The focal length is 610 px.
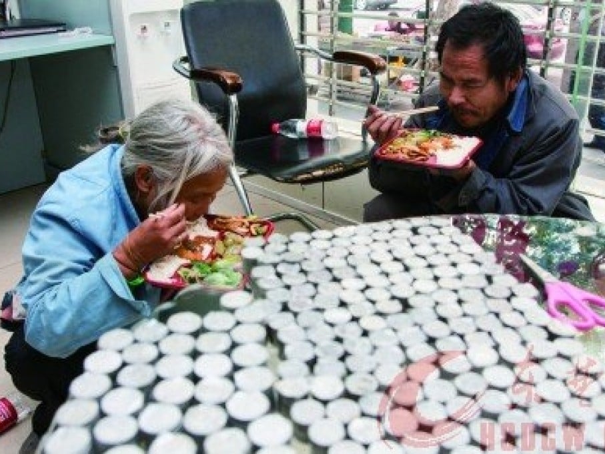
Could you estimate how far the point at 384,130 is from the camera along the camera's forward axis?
5.09 ft

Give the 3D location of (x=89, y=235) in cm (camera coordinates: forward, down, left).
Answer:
(108, 1, 38)

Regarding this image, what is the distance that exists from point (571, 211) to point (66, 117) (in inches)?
94.8

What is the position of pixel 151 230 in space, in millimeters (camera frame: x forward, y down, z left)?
(982, 6, 243)

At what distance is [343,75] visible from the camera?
3.31m

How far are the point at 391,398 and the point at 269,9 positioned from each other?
73.2 inches

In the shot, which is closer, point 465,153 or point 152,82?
point 465,153

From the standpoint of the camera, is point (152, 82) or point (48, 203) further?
point (152, 82)

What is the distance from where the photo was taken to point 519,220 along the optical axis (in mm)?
1300

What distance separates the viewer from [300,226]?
2434 millimetres

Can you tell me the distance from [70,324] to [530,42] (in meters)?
2.70

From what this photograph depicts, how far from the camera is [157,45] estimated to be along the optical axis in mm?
2670

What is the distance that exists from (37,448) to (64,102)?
257 centimetres

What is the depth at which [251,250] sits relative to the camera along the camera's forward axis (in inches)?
43.1

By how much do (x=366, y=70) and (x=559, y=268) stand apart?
1323 mm

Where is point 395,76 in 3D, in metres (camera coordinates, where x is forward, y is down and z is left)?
(2.92, -0.72, -0.45)

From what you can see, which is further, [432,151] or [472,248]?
[432,151]

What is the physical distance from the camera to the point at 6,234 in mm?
2621

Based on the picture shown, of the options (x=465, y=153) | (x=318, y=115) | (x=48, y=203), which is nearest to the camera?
(x=48, y=203)

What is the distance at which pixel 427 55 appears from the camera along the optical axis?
2.51 meters

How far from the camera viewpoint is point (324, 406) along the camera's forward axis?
744mm

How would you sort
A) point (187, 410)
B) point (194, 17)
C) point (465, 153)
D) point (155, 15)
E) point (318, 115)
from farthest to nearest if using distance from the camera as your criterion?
point (318, 115), point (155, 15), point (194, 17), point (465, 153), point (187, 410)

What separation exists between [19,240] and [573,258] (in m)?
2.20
